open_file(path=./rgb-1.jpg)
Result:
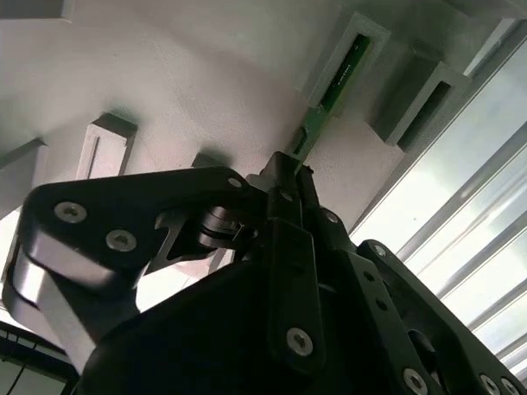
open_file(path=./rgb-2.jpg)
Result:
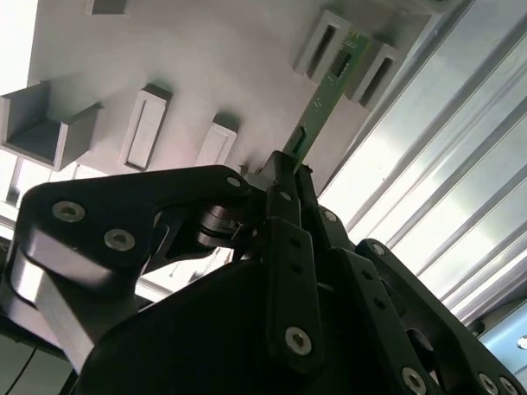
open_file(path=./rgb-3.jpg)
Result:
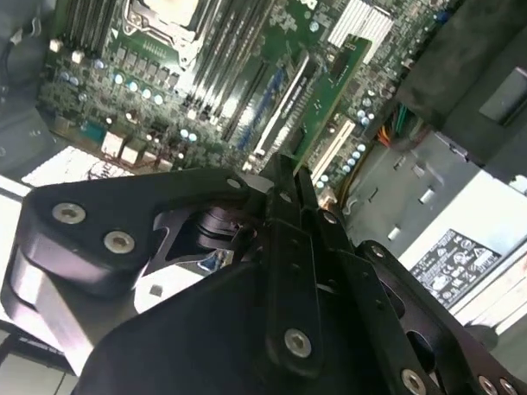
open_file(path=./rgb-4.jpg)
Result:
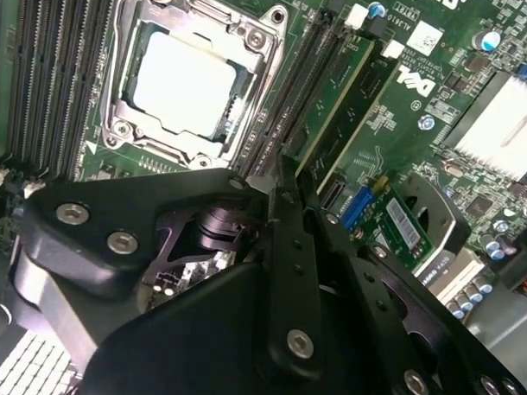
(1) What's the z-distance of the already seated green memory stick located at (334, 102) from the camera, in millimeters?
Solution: 155 millimetres
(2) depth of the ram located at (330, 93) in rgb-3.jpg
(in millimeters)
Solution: 161 millimetres
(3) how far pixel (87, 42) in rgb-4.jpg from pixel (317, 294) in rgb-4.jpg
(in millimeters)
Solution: 160 millimetres
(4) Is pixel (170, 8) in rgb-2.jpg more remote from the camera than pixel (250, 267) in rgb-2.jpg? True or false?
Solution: True
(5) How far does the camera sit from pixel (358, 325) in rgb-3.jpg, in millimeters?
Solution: 81 millimetres
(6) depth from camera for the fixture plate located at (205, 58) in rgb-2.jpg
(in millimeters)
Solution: 205 millimetres
